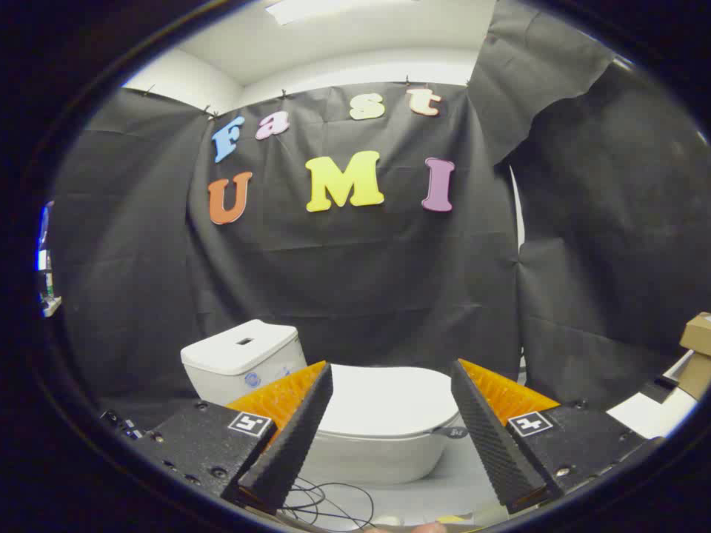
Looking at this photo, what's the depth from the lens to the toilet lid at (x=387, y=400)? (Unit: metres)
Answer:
about 0.507 metres
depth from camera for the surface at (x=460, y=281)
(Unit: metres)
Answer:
about 1.145 metres
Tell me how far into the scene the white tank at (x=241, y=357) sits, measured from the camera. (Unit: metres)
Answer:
about 0.485 metres
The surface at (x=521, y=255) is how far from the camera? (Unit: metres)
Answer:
about 0.922 metres
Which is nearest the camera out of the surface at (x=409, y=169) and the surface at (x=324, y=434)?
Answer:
the surface at (x=324, y=434)
